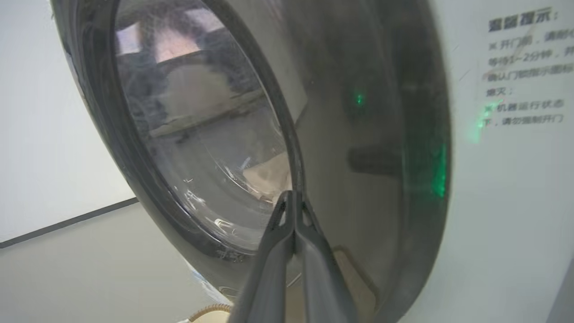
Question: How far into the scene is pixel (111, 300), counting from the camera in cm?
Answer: 65.1 centimeters from the camera.

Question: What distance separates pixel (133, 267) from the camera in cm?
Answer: Its depth is about 76.7 centimeters.

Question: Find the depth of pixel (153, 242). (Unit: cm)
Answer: The camera is 88.2 centimeters from pixel (153, 242).

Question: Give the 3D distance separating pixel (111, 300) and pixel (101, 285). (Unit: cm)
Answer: Around 12.3 centimeters.

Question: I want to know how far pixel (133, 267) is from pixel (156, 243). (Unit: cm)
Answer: ~11.8 centimeters

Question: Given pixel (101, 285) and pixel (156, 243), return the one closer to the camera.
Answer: Looks like pixel (101, 285).

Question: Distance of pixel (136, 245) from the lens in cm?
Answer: Looks like 88.9 centimeters.

